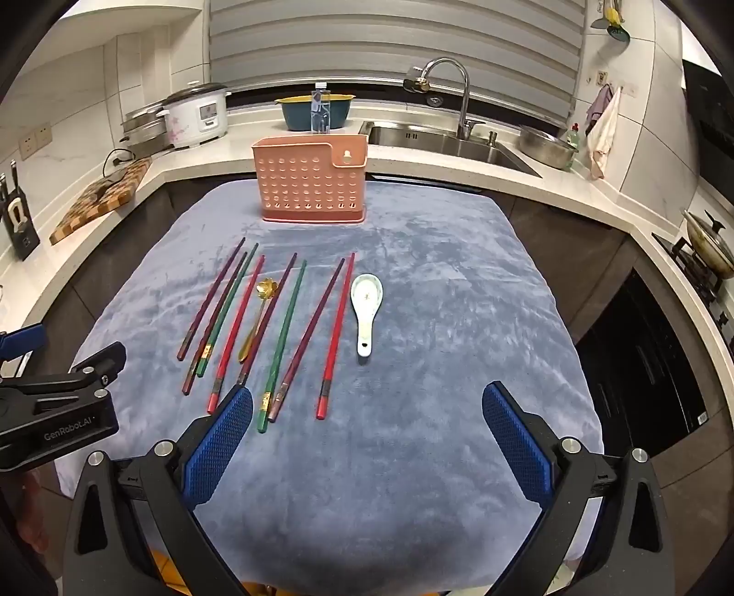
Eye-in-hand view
The z-distance from the camera to the spot at (238, 114) is 95 cm.
The real-world distance between the spot at (375, 493) and the spot at (183, 385) is approximately 21 cm.
The estimated depth of the spot at (157, 395) from the camera is 23 cm.
The distance from the spot at (575, 134) to the spot at (157, 395) is 153 cm.
In the comparison between the spot at (289, 269) and the spot at (375, 493), the closer to the camera is the spot at (375, 493).
The distance from the camera to the spot at (183, 385) is 24 cm.
Measured from the camera, the spot at (556, 131) is 96 cm away.
